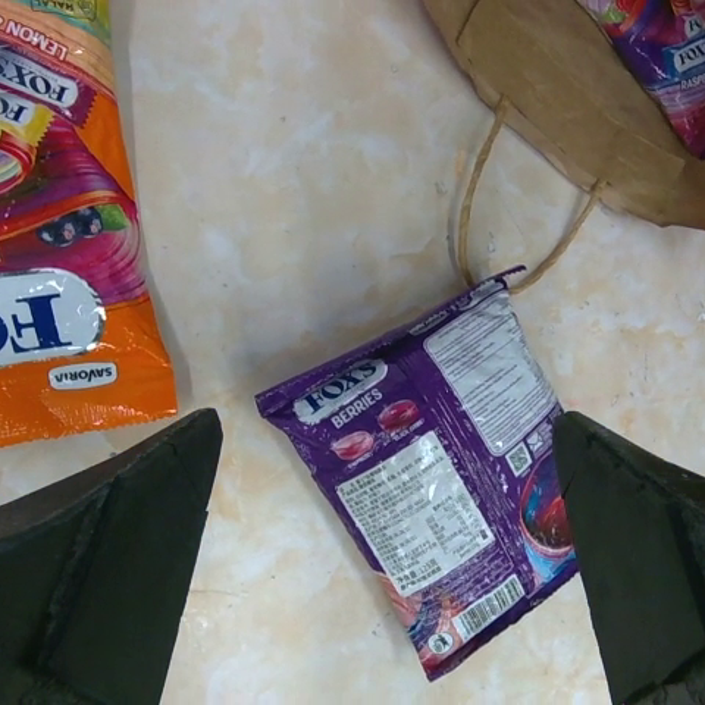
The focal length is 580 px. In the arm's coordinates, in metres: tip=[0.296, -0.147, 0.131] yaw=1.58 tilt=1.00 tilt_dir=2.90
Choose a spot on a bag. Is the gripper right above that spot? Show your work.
Bag: at (34, 341)
Where the gripper would land: (310, 418)
Offset right in the image ≈ -0.101 m
Offset up in the image ≈ 0.029 m
Image right, in the arm's axes = (cos(yaw), sin(yaw)) = (cos(1.58), sin(1.58)) = (-0.009, 1.000)
Image up, in the arm's axes = (-sin(yaw), cos(yaw)) = (-1.000, -0.009)
Move = offset right × image right + offset up × image up = -0.101 × (-0.009, 1.000) + 0.029 × (-1.000, -0.009) = (-0.028, -0.101) m
Target = tip + move = (0.296, -0.147) + (-0.028, -0.101) = (0.268, -0.248) m
Length of the move = √((-0.028)² + (-0.101)²) = 0.105 m
Lined up (within 0.02 m)? 0.105 ≥ 0.02, so no
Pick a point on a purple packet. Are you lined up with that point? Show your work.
Purple packet: at (420, 429)
Where the gripper would land: (310, 418)
Offset right in the image ≈ 0.046 m
Offset up in the image ≈ -0.005 m
Image right, in the arm's axes = (cos(yaw), sin(yaw)) = (cos(1.58), sin(1.58)) = (-0.009, 1.000)
Image up, in the arm's axes = (-sin(yaw), cos(yaw)) = (-1.000, -0.009)
Move = offset right × image right + offset up × image up = 0.046 × (-0.009, 1.000) + (-0.005) × (-1.000, -0.009) = (0.005, 0.046) m
Target = tip + move = (0.296, -0.147) + (0.005, 0.046) = (0.301, -0.101) m
Length of the move = √(0.005² + 0.046²) = 0.046 m
Lined up (within 0.02 m)? 0.046 ≥ 0.02, so no
